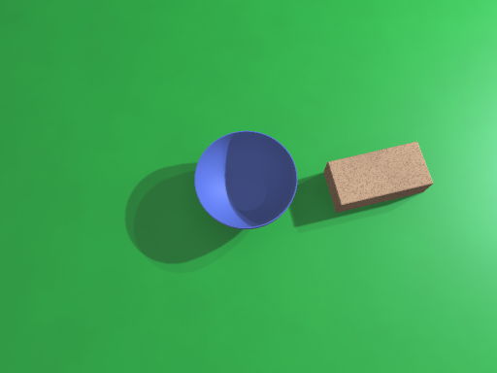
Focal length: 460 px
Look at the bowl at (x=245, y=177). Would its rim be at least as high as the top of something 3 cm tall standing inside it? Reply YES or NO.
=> YES.
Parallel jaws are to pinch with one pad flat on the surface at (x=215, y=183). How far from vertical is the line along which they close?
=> 46 deg.
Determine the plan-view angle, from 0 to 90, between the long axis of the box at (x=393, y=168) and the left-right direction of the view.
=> 13 deg.
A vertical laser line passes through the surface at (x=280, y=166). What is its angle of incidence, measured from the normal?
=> 55 deg.
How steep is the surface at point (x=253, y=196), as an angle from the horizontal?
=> 0 deg.
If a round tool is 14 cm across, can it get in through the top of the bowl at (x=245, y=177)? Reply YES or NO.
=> NO.
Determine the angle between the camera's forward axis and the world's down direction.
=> 18 deg.
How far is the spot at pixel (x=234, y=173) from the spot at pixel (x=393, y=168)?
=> 16 cm.
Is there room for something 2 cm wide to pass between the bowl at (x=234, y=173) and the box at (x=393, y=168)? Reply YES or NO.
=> YES.
